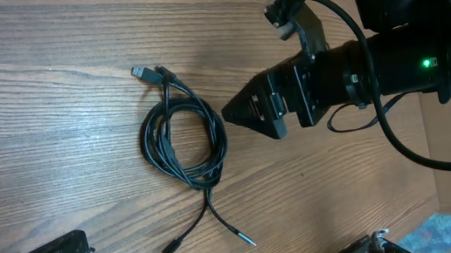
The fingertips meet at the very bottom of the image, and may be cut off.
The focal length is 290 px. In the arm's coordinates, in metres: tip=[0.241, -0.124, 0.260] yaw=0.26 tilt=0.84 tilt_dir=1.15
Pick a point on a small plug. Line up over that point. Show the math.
Small plug: pixel (174, 244)
Where the gripper would land: (89, 207)
Offset right in the image ≈ 0.103 m
Offset up in the image ≈ -0.048 m
Image right, in the arm's axes = (cos(yaw), sin(yaw)) = (cos(0.26), sin(0.26)) = (0.966, 0.257)
Image up, in the arm's axes = (-sin(yaw), cos(yaw)) = (-0.257, 0.966)
Move = offset right · image right + offset up · image up = 0.103 · (0.966, 0.257) + (-0.048) · (-0.257, 0.966) = (0.112, -0.020) m
New position = tip + move = (0.241, -0.124) + (0.112, -0.020) = (0.353, -0.144) m
Length of the move = √(0.112² + (-0.020)²) = 0.114 m
Lined up before moving (within 0.02 m)? 0.114 ≥ 0.02, so no
